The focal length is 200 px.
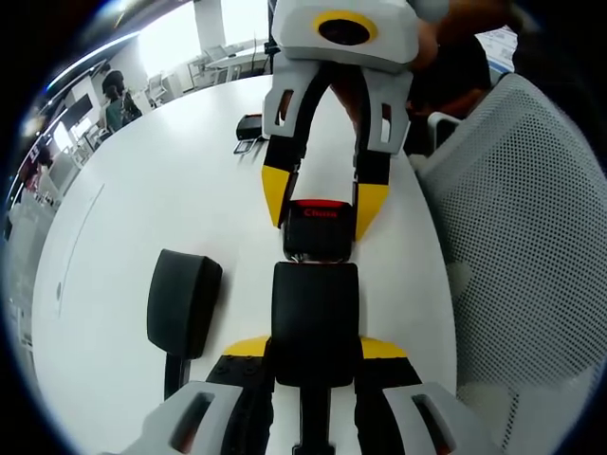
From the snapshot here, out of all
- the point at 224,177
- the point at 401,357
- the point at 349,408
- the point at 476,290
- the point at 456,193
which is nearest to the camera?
the point at 401,357

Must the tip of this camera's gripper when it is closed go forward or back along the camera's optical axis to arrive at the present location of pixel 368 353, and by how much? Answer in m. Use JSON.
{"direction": "back", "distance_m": 0.034}

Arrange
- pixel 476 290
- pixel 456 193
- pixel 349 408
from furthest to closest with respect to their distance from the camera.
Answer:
pixel 456 193
pixel 476 290
pixel 349 408

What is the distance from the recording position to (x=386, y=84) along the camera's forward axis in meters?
0.10

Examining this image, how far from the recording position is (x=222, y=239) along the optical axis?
0.16 m

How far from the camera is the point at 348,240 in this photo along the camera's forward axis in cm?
13.8

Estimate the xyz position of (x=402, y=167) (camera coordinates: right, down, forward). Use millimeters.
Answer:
(104, -88, 206)

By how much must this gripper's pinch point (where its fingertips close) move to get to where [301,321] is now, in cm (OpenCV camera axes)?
(-1.0, -1.6, -1.3)

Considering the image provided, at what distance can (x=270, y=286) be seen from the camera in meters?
0.14

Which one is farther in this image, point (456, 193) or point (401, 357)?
point (456, 193)

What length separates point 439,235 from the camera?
0.618 feet

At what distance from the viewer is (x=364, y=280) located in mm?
144

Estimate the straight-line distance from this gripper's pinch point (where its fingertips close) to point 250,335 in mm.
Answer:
48

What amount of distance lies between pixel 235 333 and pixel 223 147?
0.23 m

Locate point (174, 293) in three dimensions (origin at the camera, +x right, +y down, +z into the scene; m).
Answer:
(-0.093, 0.034, 0.109)

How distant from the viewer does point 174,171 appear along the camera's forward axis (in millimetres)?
218

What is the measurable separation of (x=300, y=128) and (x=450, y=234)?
0.17 m

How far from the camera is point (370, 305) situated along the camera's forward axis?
0.13m

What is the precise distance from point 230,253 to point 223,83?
0.64 metres

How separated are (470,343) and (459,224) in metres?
0.12

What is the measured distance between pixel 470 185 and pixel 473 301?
0.370 ft

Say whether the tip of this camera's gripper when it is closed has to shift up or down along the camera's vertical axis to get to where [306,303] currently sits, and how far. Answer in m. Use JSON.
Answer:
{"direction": "up", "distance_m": 0.025}

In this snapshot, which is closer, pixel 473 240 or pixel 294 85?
pixel 294 85

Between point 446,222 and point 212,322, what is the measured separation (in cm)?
23.7

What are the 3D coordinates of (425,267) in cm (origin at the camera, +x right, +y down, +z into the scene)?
(9.2, 2.0, 14.7)

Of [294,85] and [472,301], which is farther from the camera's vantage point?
[472,301]

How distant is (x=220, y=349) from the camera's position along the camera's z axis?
11.9 centimetres
